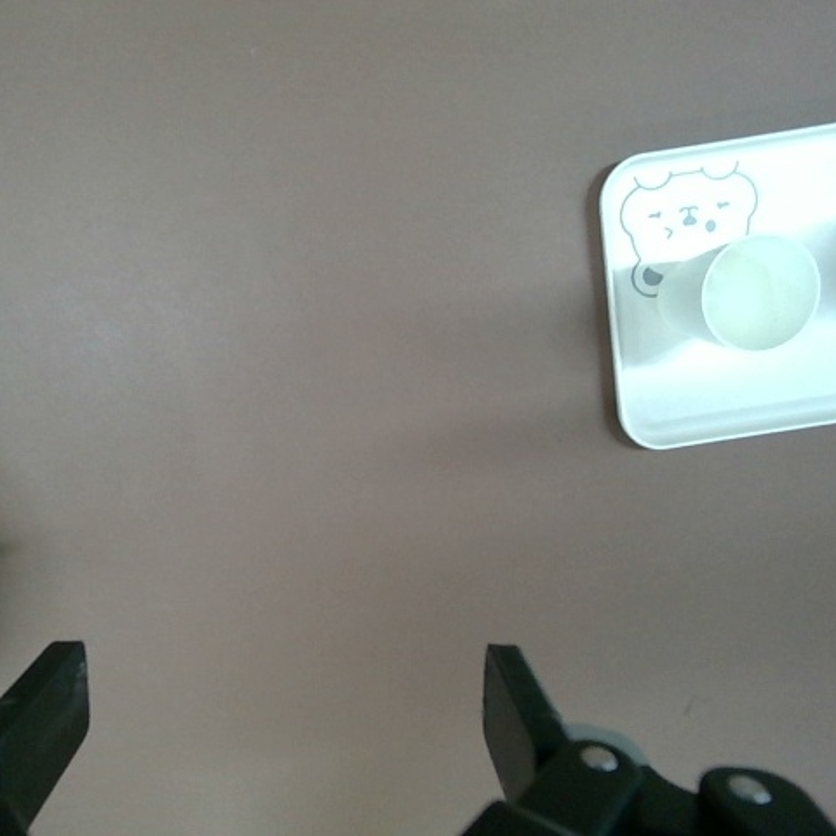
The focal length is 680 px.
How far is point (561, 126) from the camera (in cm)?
49.6
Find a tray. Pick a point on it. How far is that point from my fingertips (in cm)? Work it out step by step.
Where the fingertips would meet: at (285, 680), depth ≈ 16.4 cm
Tray: at (803, 183), depth ≈ 49.8 cm
Ahead = object depth - fingertip depth = 49.8 - 16.4 = 33.4 cm
Right of the fingertips ≈ 36.5 cm
Down from the fingertips ≈ -24.2 cm
Straight-line distance = √(ahead² + right² + down²) = √(33.4² + 36.5² + (-24.2)²) = 55.1 cm
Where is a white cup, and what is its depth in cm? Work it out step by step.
Location: (746, 295)
Opposite edges: (738, 241), (738, 347)
Size in the image = 347 - 241 = 106 px
True size ≈ 7.0 cm
Depth = focal length · true size / size in the image = 680 · 7.0 / 106 = 44.9 cm
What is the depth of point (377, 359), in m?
0.522
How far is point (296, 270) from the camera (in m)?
0.513
